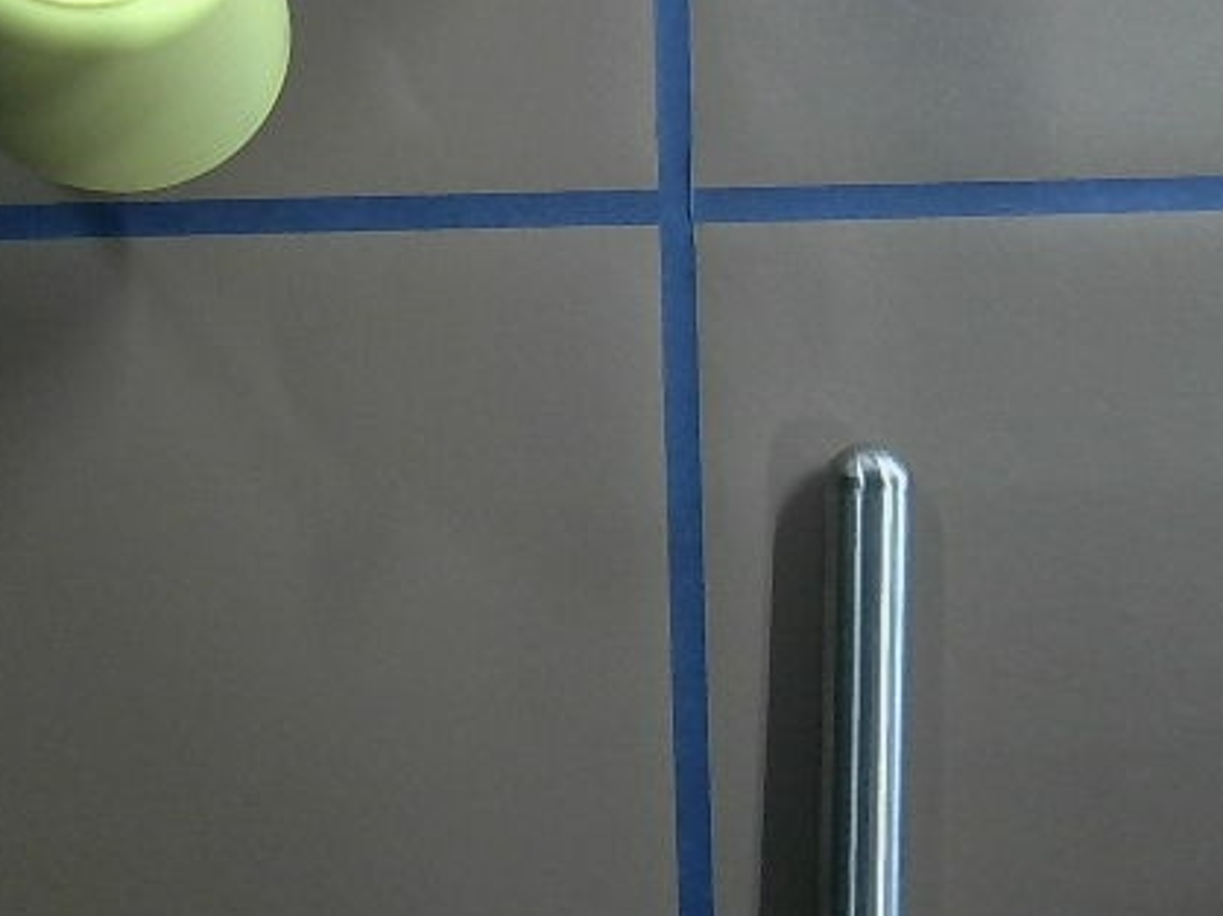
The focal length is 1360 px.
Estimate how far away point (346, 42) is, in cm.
37.8
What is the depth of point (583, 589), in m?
0.378
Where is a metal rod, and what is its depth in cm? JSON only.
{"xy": [870, 478], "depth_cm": 36.5}
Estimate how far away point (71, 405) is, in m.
0.375
